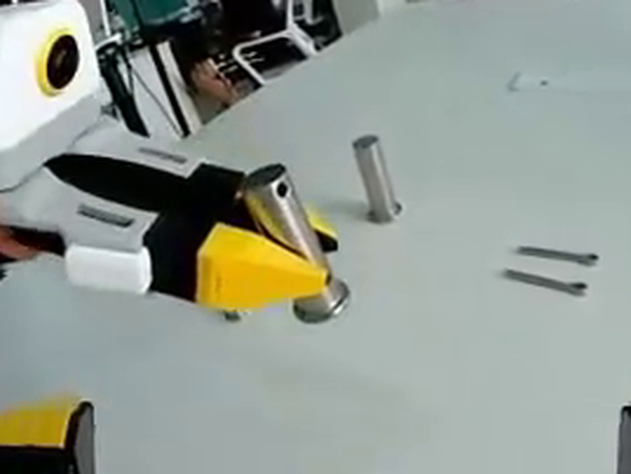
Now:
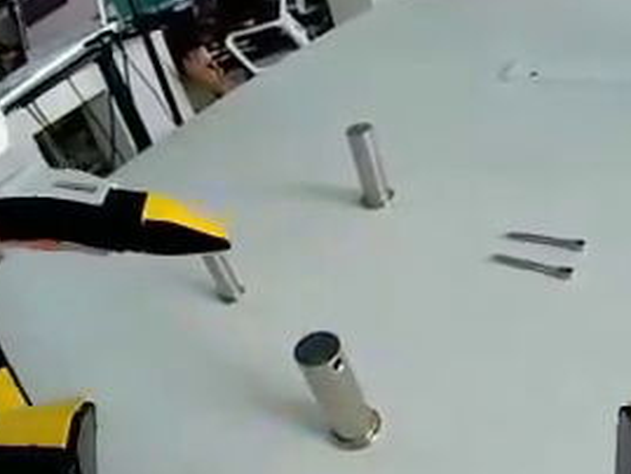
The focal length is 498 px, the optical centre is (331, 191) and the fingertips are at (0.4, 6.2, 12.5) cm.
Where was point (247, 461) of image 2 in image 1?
out of view
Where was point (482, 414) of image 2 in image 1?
[491, 428]
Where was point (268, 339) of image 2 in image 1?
[273, 354]
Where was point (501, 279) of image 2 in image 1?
[512, 294]
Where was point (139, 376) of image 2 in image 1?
[140, 392]
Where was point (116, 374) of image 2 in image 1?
[115, 390]
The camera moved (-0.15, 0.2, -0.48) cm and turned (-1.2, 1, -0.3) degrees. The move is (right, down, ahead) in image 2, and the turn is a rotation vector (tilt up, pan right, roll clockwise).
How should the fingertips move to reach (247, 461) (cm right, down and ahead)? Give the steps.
In image 1: out of view, so can't triangulate
Depth ≈ 22.2 cm
Right of the camera ≈ -4.2 cm
Down from the camera ≈ 13.6 cm
Offset = (right, down, depth) − fingertips = (-4.2, 13.6, 22.2) − (0.4, 6.2, 12.5) = (-4.6, 7.4, 9.7) cm
Between the fingers? no
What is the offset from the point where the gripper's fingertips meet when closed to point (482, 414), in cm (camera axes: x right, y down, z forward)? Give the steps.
In image 1: (491, 428)
Lens distortion: too large to triangulate
Depth ≈ 21.1 cm
Right of the camera ≈ 7.1 cm
Down from the camera ≈ 10.5 cm
Offset = (right, down, depth) − fingertips = (7.1, 10.5, 21.1) − (0.4, 6.2, 12.5) = (6.7, 4.3, 8.6) cm
Between the fingers? no
